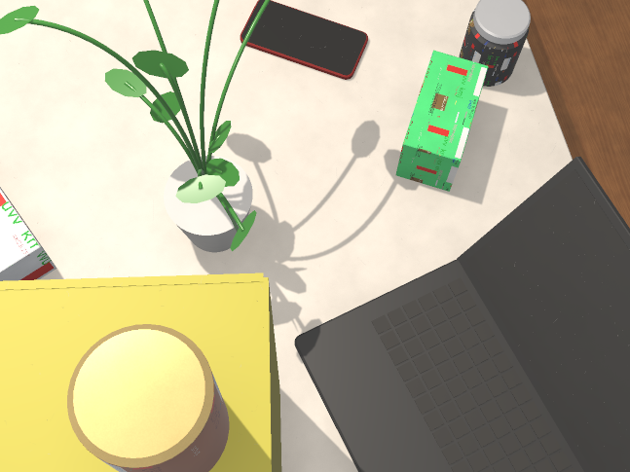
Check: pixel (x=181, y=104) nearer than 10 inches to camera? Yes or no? No
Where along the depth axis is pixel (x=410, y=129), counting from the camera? Approx. 36.6 inches
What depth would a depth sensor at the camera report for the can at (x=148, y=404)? Approx. 17.3 inches
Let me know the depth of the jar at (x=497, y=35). Approx. 37.4 inches
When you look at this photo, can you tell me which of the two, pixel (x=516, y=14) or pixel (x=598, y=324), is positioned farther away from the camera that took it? Pixel (x=516, y=14)
